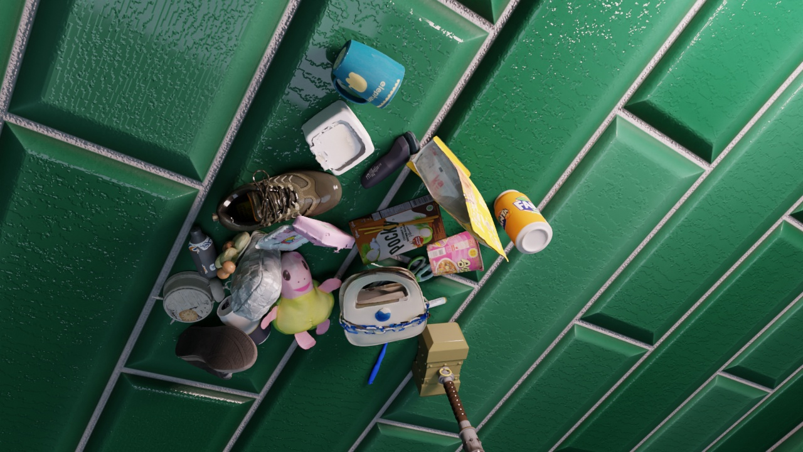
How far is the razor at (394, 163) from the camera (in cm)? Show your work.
Edges: (415, 135), (366, 188)
Actual span parallel to the image plane ≈ 13.9 cm
Apparent span = √((415 - 366)² + (188 - 135)²) = 72 px
Focal length ≈ 580 px
Depth = focal length × actual span / apparent span = 580 × 13.9 / 72 = 112.0 cm
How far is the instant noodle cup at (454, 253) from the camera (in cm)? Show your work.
Edges: (428, 259), (479, 249)
Actual span parallel to the image plane ≈ 11.3 cm
Apparent span = √((479 - 428)² + (259 - 249)²) = 52 px
Depth = focal length × actual span / apparent span = 580 × 11.3 / 52 = 126.0 cm
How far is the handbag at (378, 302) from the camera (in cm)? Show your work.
Edges: (339, 306), (427, 306)
Actual span parallel to the image plane ≈ 19.2 cm
Apparent span = 427 - 339 = 88 px
Depth = focal length × actual span / apparent span = 580 × 19.2 / 88 = 126.5 cm
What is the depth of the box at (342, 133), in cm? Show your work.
Edges: (319, 111), (355, 166)
Actual span parallel to the image plane ≈ 11.7 cm
Apparent span = √((355 - 319)² + (166 - 111)²) = 66 px
Depth = focal length × actual span / apparent span = 580 × 11.7 / 66 = 102.8 cm
